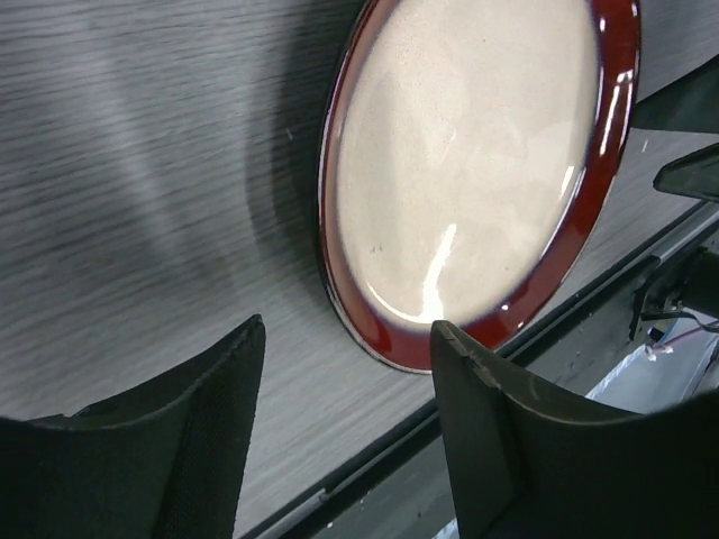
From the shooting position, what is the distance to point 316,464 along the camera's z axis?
22.1 centimetres

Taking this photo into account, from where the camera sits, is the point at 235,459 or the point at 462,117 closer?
the point at 235,459

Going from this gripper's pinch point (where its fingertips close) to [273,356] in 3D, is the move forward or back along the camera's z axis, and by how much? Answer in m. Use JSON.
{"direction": "forward", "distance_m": 0.029}

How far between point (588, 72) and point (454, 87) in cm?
9.8

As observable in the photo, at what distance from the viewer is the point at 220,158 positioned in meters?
0.137

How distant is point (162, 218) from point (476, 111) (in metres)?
0.134

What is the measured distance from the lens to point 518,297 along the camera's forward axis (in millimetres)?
260

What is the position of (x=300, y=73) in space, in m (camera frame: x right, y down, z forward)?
(-0.019, -0.064, 0.142)

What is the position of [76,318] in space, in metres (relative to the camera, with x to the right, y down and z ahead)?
(-0.083, 0.014, 0.128)

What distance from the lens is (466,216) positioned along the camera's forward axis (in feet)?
0.687

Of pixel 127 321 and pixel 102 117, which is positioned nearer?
pixel 102 117

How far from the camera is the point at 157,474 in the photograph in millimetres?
65

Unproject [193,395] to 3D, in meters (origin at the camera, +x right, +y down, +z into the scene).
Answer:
(-0.031, 0.023, 0.082)

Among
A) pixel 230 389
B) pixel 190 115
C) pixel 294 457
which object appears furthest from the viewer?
pixel 294 457

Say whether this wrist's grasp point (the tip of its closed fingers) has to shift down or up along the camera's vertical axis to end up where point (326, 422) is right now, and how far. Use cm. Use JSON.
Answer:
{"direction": "down", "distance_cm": 5.5}

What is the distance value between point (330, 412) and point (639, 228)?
1.026 ft

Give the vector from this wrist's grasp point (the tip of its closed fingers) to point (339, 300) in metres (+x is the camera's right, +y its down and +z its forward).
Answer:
(-0.004, -0.008, 0.012)

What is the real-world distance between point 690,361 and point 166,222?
2.620 ft

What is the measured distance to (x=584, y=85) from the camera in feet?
0.747

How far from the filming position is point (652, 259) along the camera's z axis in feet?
1.370

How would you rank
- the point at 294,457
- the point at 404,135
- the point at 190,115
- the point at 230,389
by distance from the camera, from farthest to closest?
the point at 294,457, the point at 404,135, the point at 190,115, the point at 230,389

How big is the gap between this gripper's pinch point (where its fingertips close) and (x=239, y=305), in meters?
0.042

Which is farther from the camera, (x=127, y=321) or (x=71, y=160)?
(x=127, y=321)

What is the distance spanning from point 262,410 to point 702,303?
46.1 centimetres

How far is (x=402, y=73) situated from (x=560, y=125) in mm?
114

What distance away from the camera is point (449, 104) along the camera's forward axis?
17.7 centimetres

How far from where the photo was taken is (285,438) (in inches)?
7.91
